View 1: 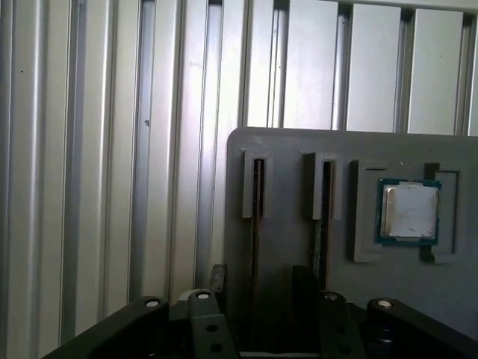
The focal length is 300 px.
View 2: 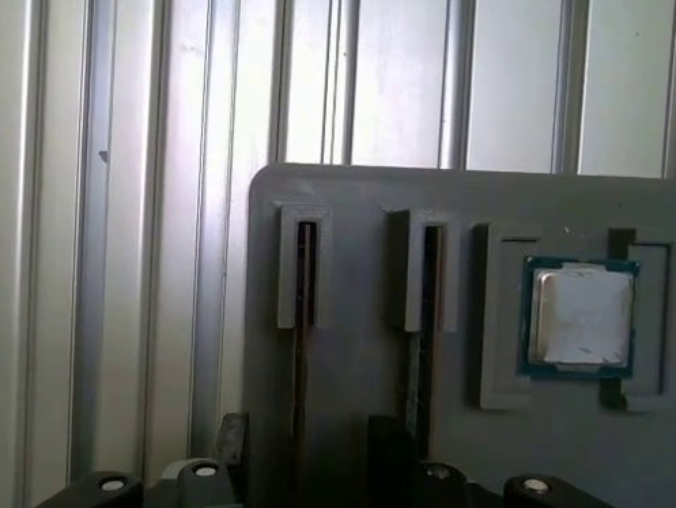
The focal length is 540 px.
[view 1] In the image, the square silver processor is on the right.
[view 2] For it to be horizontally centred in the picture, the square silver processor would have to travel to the left.
